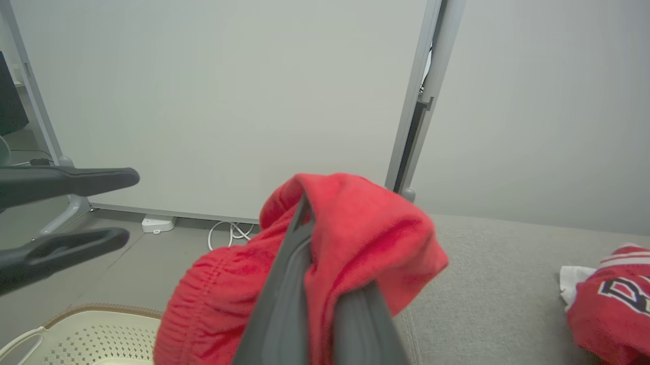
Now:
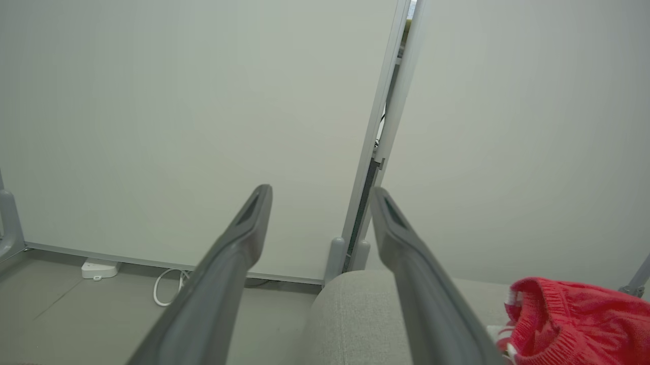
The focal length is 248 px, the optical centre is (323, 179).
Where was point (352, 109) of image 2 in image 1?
[396, 43]
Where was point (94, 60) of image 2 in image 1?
[124, 15]
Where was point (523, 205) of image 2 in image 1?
[591, 147]
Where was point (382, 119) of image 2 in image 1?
[429, 54]
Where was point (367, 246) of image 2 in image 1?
[413, 194]
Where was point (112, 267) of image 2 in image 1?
[169, 222]
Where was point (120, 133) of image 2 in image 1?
[159, 90]
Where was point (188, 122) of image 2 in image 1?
[223, 73]
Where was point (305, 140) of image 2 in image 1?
[344, 84]
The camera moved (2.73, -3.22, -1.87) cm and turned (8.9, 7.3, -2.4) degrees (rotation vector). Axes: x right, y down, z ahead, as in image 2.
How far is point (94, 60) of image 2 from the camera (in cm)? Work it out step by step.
In image 1: (124, 15)
Lens distortion: too large to triangulate
Depth ≈ 54.6 cm
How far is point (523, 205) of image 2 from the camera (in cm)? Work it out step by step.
In image 1: (591, 147)
Lens distortion: too large to triangulate
Depth ≈ 74.4 cm
